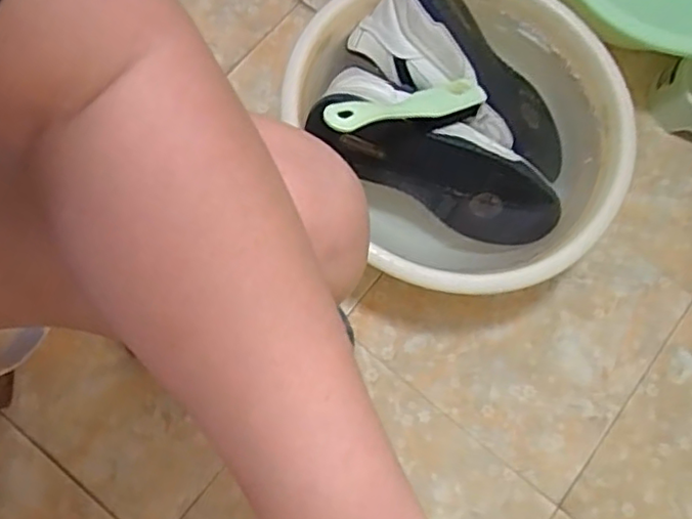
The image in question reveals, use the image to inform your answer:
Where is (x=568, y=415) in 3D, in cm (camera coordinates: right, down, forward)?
(23.7, 16.7, 71.2)

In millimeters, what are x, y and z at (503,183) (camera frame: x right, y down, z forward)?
(152, -74, 645)

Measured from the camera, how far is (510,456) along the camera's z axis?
0.69 m

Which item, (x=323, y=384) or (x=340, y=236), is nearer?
(x=323, y=384)

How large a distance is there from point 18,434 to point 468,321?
49.1cm

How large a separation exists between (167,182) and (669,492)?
2.249 ft

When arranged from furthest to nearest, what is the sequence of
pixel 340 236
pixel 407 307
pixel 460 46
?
pixel 407 307, pixel 460 46, pixel 340 236

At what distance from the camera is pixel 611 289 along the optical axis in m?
0.75

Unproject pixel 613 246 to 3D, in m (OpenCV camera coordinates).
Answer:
(0.303, -0.015, 0.762)

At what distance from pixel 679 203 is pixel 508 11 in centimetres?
30.4

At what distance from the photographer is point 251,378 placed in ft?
0.68

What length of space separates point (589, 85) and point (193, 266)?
0.60 meters

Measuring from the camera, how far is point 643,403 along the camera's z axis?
2.366 feet

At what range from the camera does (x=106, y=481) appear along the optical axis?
64.4 cm

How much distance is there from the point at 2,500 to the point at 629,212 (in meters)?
0.74

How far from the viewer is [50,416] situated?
0.65m

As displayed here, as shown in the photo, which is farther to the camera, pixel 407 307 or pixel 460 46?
pixel 407 307

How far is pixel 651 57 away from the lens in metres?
0.82

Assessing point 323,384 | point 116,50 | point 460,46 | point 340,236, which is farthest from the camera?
point 460,46

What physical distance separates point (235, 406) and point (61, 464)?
527 mm

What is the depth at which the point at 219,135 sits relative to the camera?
0.21m

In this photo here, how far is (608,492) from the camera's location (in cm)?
69.2

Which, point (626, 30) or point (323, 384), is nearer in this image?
point (323, 384)
